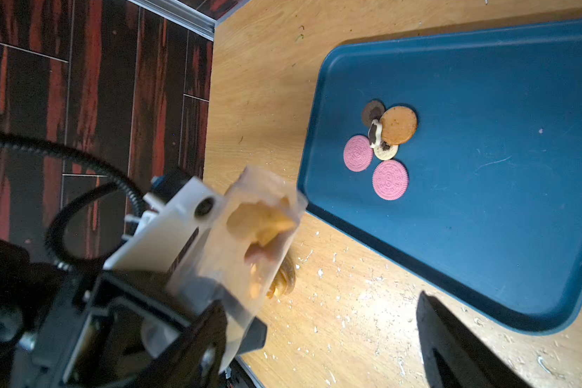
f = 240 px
how far in front of the tool tip is the blue tray near (x=525, y=204), along the approach 0.100 meters
Left or right of the claw is the blue tray near (x=525, y=204)? right
